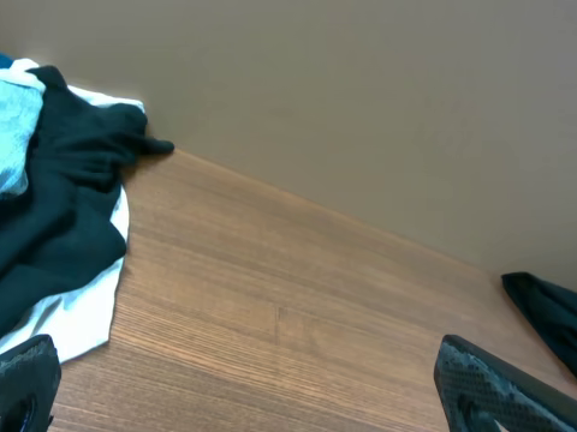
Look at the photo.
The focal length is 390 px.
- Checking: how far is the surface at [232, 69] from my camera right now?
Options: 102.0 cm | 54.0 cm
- 54.0 cm
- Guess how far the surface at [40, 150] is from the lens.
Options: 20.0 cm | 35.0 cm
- 35.0 cm
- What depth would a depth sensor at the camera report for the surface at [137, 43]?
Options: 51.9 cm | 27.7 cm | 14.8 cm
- 51.9 cm
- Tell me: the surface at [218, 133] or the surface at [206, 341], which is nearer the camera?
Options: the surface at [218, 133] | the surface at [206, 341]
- the surface at [206, 341]
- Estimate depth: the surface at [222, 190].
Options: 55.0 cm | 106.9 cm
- 55.0 cm
